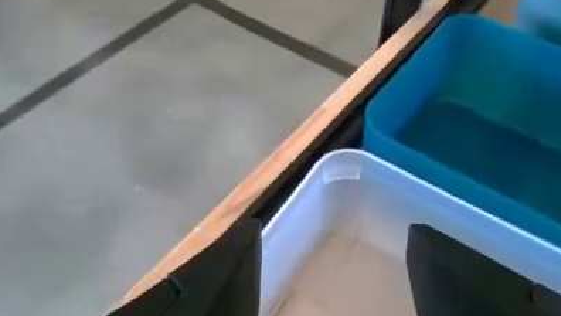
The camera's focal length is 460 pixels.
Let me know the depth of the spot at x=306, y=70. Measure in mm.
around 1604 millimetres

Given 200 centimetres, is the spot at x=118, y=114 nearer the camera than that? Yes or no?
yes

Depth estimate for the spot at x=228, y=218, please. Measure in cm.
around 26.0 centimetres

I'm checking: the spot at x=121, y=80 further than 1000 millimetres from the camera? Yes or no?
yes

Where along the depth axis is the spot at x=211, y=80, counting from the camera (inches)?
around 62.8 inches

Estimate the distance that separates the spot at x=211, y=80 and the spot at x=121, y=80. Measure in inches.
around 12.5 inches

